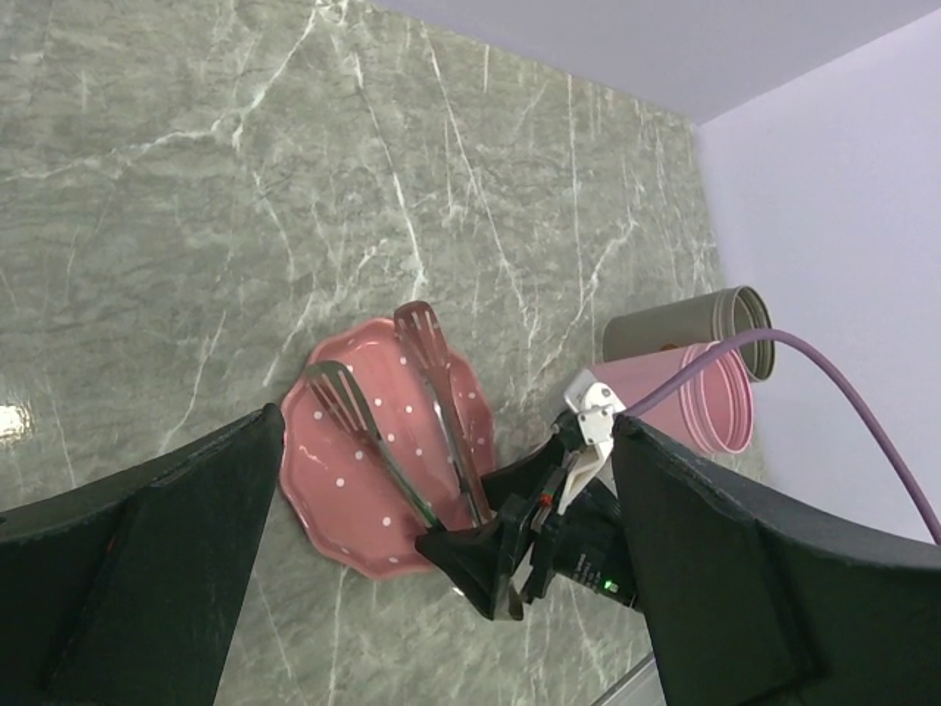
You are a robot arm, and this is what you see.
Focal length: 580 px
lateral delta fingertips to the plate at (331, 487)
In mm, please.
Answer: left 94 mm
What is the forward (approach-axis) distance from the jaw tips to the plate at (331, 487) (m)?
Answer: about 0.109 m
